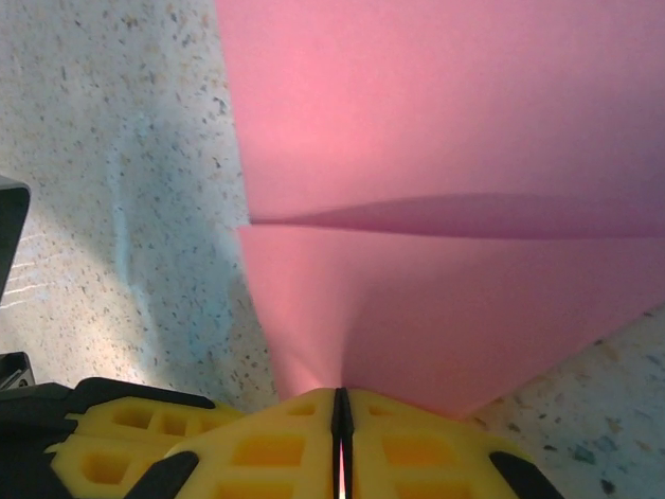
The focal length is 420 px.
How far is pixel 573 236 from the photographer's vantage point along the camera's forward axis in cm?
6.2

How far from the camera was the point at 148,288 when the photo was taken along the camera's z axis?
0.536 ft

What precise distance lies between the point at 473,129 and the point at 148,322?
0.495ft

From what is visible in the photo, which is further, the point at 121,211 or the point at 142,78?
the point at 121,211

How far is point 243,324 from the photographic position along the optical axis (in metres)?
0.125

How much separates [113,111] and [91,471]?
0.384 feet

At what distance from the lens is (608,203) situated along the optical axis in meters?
0.058

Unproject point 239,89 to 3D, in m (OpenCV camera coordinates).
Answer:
(-0.023, -0.040, 0.103)

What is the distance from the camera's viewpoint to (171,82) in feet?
0.399

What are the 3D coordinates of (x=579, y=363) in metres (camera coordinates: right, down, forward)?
(0.040, 0.018, 0.065)

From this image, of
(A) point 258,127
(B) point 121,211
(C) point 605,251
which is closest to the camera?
(C) point 605,251

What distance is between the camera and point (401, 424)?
7.1 centimetres

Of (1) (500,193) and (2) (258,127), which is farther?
(2) (258,127)

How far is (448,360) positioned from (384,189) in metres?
0.036

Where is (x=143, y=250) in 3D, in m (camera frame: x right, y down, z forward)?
(-0.072, 0.000, 0.158)

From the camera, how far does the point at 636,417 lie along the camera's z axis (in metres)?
0.062

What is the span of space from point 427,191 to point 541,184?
2.0 cm

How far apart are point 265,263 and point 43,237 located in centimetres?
19.9

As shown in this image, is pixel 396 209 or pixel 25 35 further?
pixel 25 35

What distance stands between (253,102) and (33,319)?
0.301 meters

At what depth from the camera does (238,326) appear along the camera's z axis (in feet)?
0.418

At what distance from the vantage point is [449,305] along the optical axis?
7.8cm

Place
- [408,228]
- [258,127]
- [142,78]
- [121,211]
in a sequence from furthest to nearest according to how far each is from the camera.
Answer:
1. [121,211]
2. [142,78]
3. [258,127]
4. [408,228]
